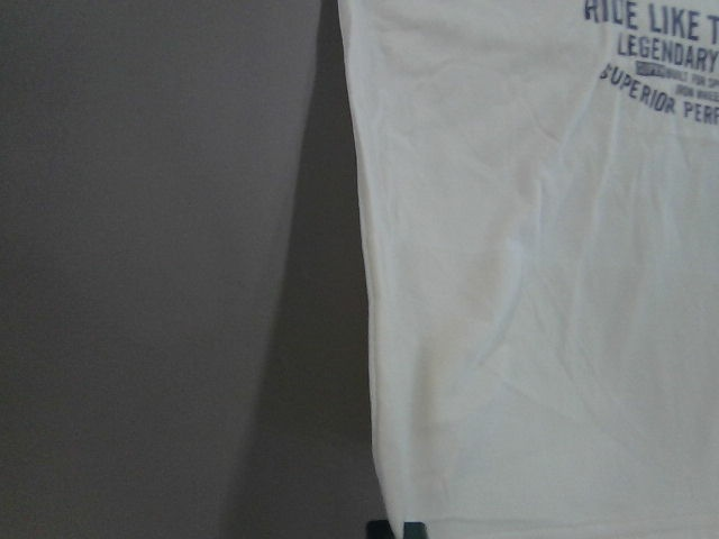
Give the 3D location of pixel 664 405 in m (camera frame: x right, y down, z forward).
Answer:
(0.158, 0.069, 0.271)

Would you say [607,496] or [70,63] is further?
[607,496]

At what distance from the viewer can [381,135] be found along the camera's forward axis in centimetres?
25.0

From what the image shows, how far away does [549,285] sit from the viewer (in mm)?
264

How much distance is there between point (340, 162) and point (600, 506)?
0.691 ft

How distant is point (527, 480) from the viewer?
0.819ft

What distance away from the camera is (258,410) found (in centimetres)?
22.6

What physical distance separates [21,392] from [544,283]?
0.24m

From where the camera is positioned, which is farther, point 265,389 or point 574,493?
point 574,493

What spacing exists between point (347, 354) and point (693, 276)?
0.642ft

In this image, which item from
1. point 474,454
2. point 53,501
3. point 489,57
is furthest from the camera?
point 489,57

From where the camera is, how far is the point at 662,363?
10.77 inches

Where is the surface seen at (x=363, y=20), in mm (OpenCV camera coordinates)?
(2, -121, 251)

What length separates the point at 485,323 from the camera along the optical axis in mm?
247

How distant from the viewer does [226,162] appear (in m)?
0.23

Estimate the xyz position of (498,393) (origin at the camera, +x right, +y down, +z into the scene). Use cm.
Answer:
(6.6, 5.8, 24.8)

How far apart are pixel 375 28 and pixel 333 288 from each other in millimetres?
127

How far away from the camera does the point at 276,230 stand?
0.24m

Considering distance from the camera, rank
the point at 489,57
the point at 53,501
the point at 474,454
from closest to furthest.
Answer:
the point at 53,501 → the point at 474,454 → the point at 489,57

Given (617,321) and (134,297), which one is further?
(617,321)

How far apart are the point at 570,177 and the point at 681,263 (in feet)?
0.26

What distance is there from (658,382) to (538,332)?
0.07 meters

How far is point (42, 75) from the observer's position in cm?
22.0
